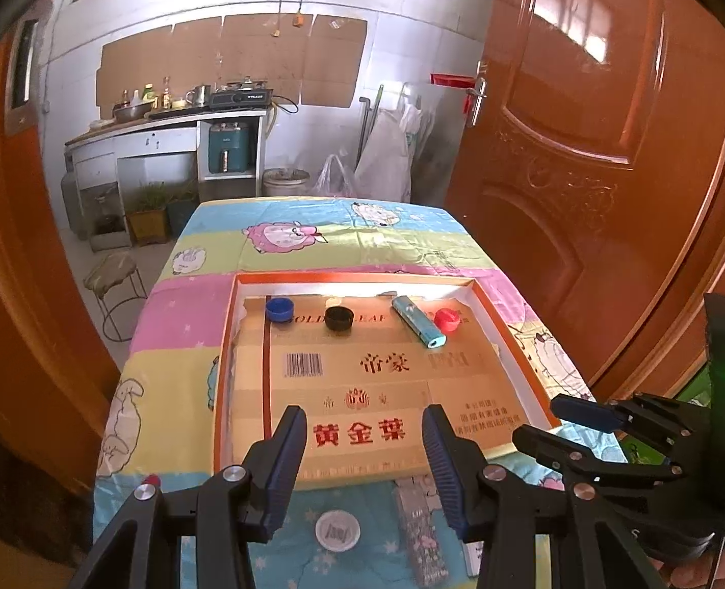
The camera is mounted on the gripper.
Operator: Compared with the blue bottle cap at [279, 310], is the patterned lighter at [421, 532] farther from the camera?
(a) No
(b) Yes
Robot: a
Operator: Compared with the red bottle cap at [446, 319], is the point at [448, 73] farther from the camera?
(a) Yes
(b) No
Robot: a
Operator: Compared with the teal lighter at [417, 322], is the cartoon sheep tablecloth at [176, 363] farther from the camera?
(a) Yes
(b) No
Robot: b
Operator: Compared with the white bottle cap at [338, 529], is the black bottle cap at [339, 317] farther from the camera?
(a) No
(b) Yes
Robot: b
Operator: Compared with the point at [166, 141], is the shallow orange-rimmed tray at [463, 375] farther from the camera?
(a) No
(b) Yes
Robot: a
Operator: Compared with the point at [260, 569], is the point at [259, 188] farther from the camera?
(a) Yes
(b) No
Robot: a
